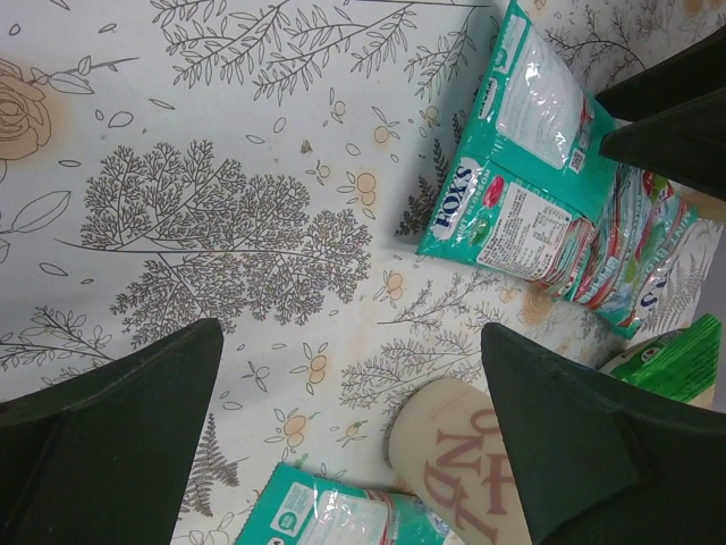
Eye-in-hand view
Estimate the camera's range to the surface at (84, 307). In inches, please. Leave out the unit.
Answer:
6.4
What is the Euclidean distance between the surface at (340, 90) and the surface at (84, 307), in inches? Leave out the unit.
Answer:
5.3
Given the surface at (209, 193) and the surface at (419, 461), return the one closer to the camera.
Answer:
surface at (209, 193)
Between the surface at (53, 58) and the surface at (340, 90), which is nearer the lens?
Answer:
surface at (53, 58)
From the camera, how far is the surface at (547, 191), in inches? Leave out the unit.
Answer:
10.3
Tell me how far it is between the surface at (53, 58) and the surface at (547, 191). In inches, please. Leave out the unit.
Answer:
9.5
